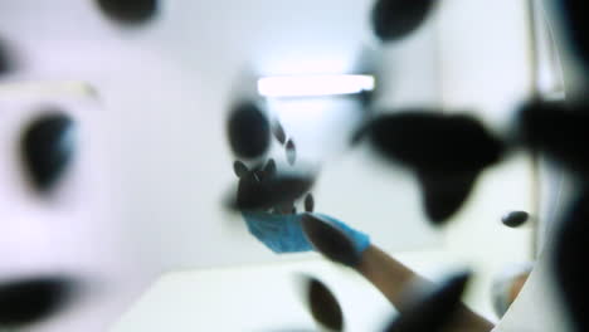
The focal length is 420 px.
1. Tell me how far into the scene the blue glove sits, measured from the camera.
roughly 62.0 cm
